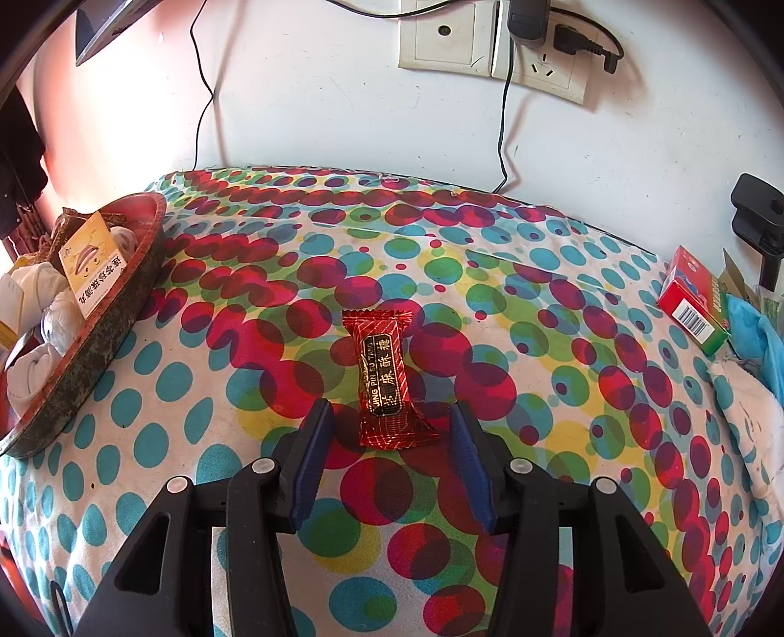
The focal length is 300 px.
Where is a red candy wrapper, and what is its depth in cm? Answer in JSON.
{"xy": [390, 419], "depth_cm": 11.8}
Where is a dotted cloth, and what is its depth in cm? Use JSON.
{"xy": [540, 324], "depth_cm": 16.1}
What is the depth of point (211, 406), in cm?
12.4
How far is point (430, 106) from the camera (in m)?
0.223
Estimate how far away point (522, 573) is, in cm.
4.1
